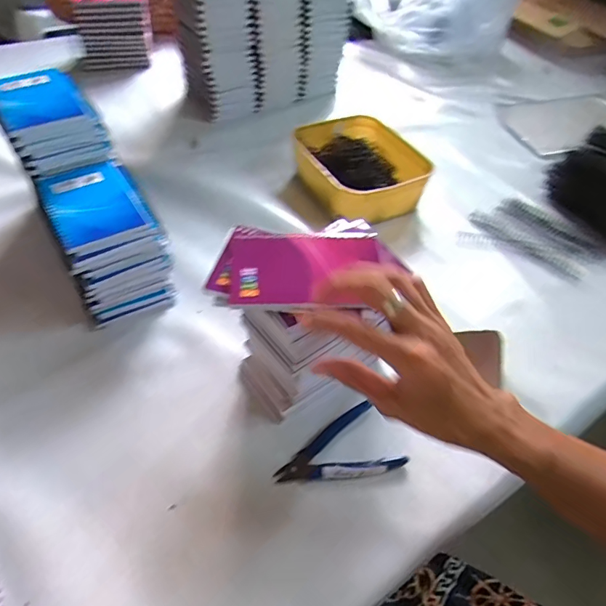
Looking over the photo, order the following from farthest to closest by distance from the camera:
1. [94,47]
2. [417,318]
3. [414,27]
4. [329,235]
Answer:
1. [414,27]
2. [94,47]
3. [329,235]
4. [417,318]

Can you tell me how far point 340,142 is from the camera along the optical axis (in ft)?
2.41

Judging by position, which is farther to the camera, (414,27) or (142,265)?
(414,27)

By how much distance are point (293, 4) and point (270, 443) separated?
75.4 centimetres

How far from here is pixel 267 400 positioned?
17.83 inches

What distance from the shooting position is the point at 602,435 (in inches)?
54.38

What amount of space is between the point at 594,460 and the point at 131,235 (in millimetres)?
437

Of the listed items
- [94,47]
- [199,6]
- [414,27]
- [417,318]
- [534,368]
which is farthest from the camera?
[414,27]

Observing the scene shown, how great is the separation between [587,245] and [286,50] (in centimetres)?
61.4

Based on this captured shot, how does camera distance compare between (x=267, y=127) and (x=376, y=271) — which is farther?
(x=267, y=127)

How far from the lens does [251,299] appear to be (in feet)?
1.17

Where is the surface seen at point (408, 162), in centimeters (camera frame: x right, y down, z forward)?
(16.0, -21.2, 68.4)

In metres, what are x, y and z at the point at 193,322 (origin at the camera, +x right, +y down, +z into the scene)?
(-0.125, 0.023, 0.519)

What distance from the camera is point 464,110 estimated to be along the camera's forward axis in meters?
0.90

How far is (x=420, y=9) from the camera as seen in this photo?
1.03 metres

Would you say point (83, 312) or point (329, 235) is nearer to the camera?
point (329, 235)

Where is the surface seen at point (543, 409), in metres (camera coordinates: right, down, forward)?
(0.255, 0.113, 0.479)

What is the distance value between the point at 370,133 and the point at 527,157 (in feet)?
1.00

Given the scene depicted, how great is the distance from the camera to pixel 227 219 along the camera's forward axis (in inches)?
25.34

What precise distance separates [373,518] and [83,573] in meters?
0.23

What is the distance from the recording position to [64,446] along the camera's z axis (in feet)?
1.38

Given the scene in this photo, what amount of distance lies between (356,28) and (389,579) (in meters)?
1.17

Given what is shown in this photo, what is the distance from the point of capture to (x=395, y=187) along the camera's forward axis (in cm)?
61.4
